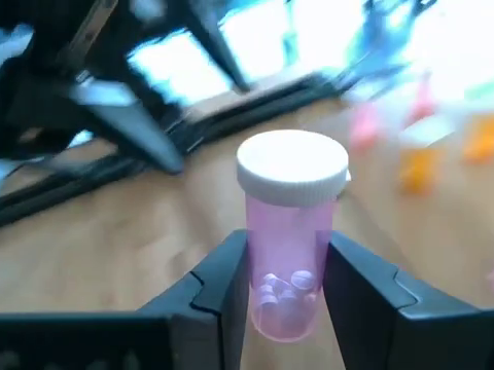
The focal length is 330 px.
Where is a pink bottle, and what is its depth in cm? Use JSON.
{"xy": [292, 160], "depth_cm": 8.0}
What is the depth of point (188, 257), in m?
0.474
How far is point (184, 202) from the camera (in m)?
0.552
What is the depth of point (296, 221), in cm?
8.2
